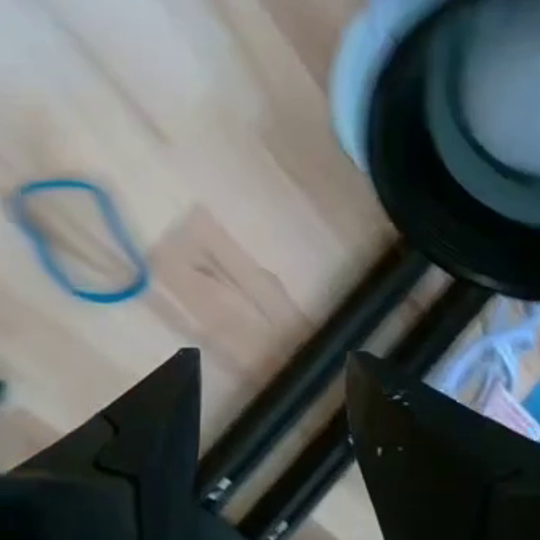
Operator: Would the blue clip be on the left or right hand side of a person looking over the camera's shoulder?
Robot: Left
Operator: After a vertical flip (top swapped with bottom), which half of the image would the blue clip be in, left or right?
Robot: Left
